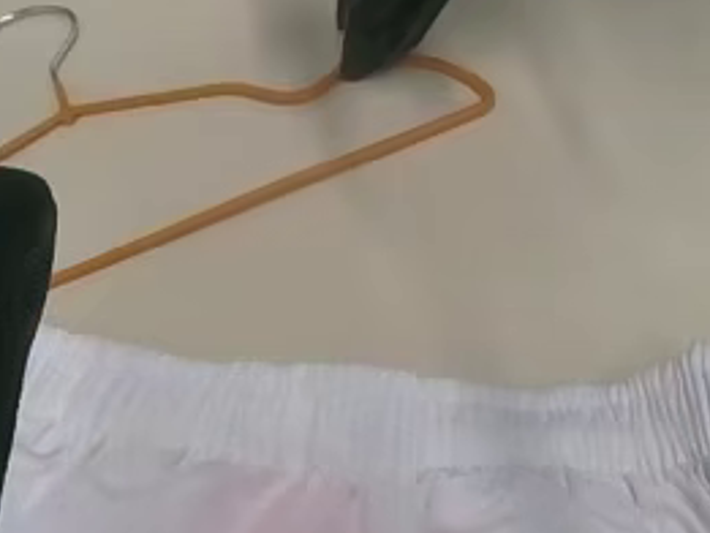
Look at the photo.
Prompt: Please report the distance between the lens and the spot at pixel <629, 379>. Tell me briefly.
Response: It's roughly 0.262 m from the lens.

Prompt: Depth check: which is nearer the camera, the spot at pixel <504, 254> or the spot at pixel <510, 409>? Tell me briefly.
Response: The spot at pixel <510, 409>, by the look of it.

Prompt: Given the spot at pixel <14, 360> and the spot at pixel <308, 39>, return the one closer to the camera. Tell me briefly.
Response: I'd say the spot at pixel <14, 360>.

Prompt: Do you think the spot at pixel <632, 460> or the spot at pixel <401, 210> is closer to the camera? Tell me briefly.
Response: The spot at pixel <632, 460>, it seems.

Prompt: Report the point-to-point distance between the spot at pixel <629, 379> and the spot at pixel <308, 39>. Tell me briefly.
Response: ~0.195 m

